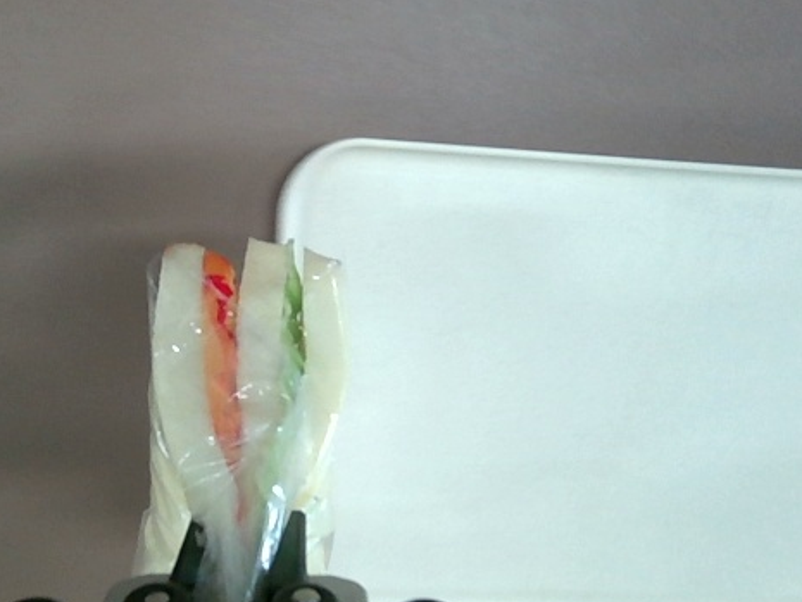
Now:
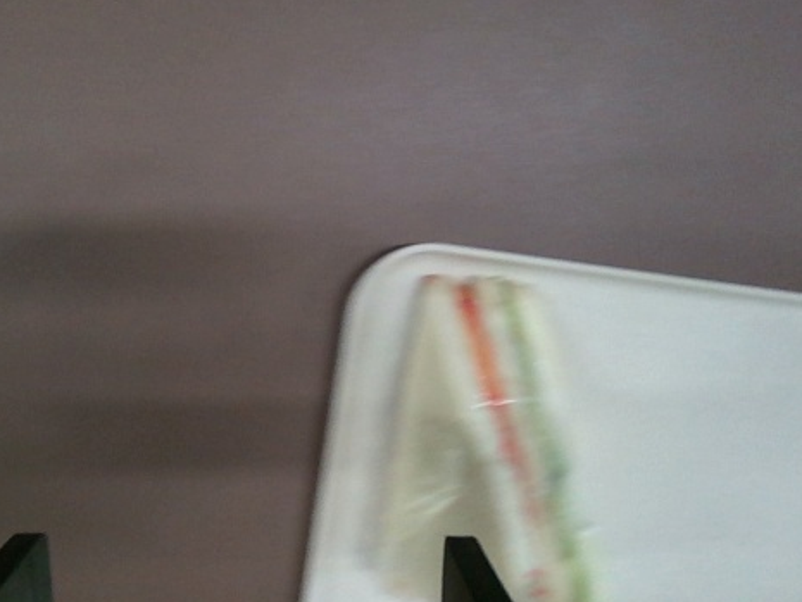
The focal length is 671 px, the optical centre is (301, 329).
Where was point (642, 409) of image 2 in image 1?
[566, 283]
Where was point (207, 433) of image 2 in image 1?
hidden
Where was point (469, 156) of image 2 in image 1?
[384, 47]
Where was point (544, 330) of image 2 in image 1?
[468, 214]
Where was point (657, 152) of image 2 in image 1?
[566, 31]
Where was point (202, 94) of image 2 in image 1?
[115, 3]
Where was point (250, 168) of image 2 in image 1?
[172, 75]
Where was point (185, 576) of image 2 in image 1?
hidden
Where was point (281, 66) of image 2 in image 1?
out of view
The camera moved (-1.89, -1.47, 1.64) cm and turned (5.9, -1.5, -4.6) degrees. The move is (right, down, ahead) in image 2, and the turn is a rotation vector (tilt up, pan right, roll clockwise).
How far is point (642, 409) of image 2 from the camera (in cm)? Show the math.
Match in image 1: (566, 283)
Lens distortion: small
With the camera's turn undone = (566, 283) rotated by (-5.9, 1.5, 4.6) degrees = (587, 374)
Shift in x = 587 - 642 = -55 px
Pixels from centre = 587 - 301 = 286 px
Depth = (focal length * move right - pixels from centre * move ahead) / shift = (671 * (-1.89) - 286 * 1.64) / (-55) = (-1268.19 - 469.04) / (-55) = -1737.23 / (-55) = 31.6 cm
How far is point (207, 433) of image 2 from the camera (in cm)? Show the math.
Match in image 1: hidden, so can't triangulate
Depth by eye ≈ 31.0 cm
